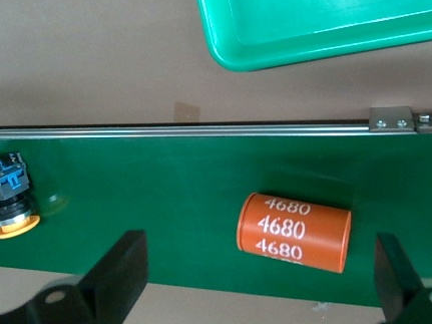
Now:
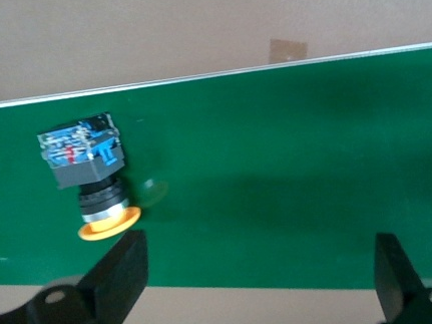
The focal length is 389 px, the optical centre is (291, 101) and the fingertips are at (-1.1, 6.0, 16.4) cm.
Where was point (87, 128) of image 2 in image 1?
out of view
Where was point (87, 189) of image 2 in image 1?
out of view
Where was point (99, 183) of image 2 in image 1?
[7, 200]
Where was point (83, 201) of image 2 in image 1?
out of view
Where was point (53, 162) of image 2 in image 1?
out of view
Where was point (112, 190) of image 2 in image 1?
[17, 205]
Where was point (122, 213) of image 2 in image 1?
[24, 220]
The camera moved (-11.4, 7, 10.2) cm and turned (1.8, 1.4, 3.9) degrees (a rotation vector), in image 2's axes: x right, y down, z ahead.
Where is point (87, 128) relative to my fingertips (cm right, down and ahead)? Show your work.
Same point in image 1: out of view, so can't triangulate
Depth by eye ~ 24.9 cm
Right of the camera ~ -13.2 cm
Down from the camera ~ 1.8 cm
Offset = (right, down, depth) - fingertips = (-13.2, 1.8, 24.9) - (-1.1, 6.0, 16.4) = (-12.1, -4.2, 8.5) cm
Is that point where the fingertips would close? no
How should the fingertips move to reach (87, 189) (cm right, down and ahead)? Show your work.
Same point in image 1: out of view, so can't triangulate
Depth by eye ~ 25.6 cm
Right of the camera = (x - centre x) * depth / focal length = (87 - 291) * 25.6 / 389 = -13.4 cm
Down from the camera = (y - centre y) * depth / focal length = (189 - 101) * 25.6 / 389 = 5.8 cm
Offset = (right, down, depth) - fingertips = (-13.4, 5.8, 25.6) - (-1.1, 6.0, 16.4) = (-12.3, -0.2, 9.2) cm
Is that point where the fingertips would close? no
